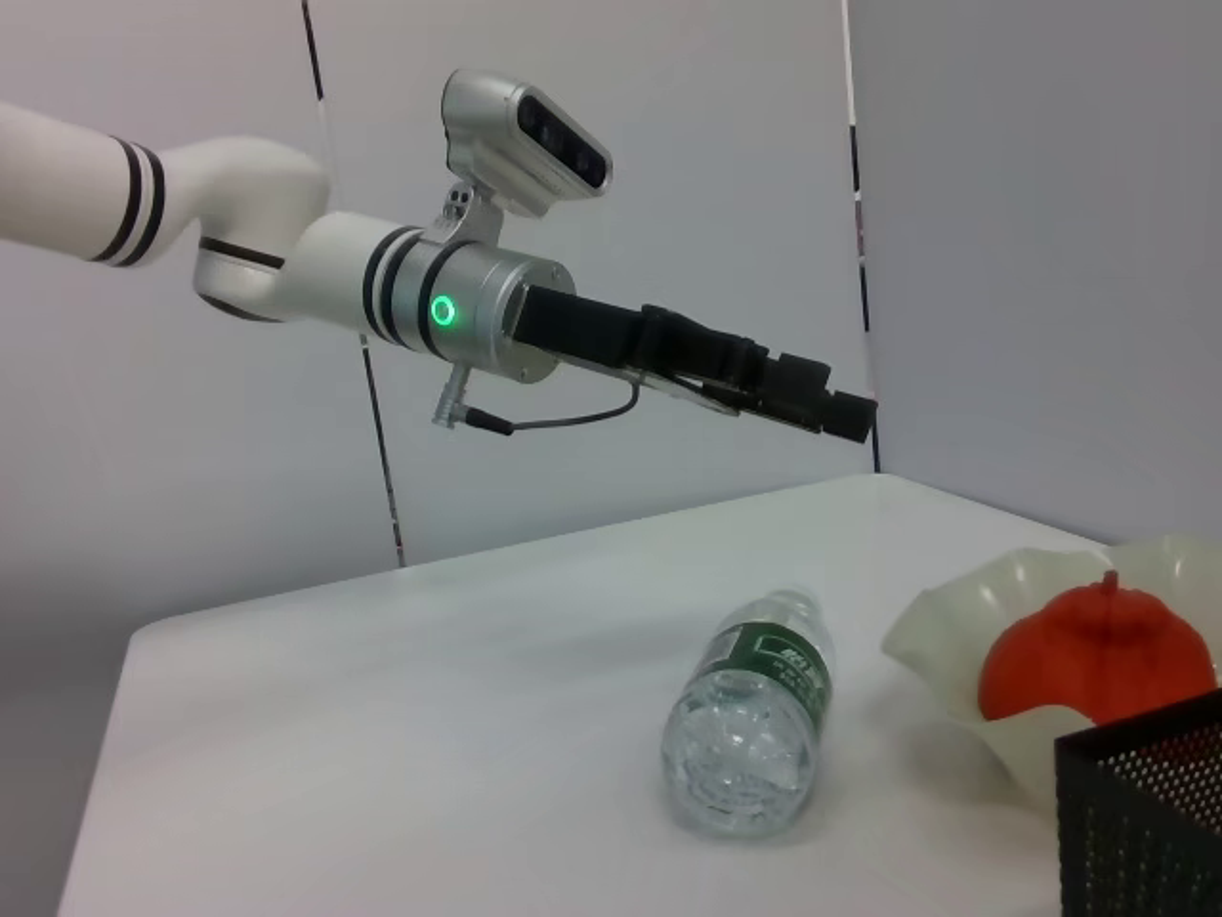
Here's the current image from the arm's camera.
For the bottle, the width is 2.3 inches.
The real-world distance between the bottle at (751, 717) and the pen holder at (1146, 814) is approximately 8.0 inches.
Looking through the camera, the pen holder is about 9.8 inches away.
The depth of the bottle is 17.3 inches.
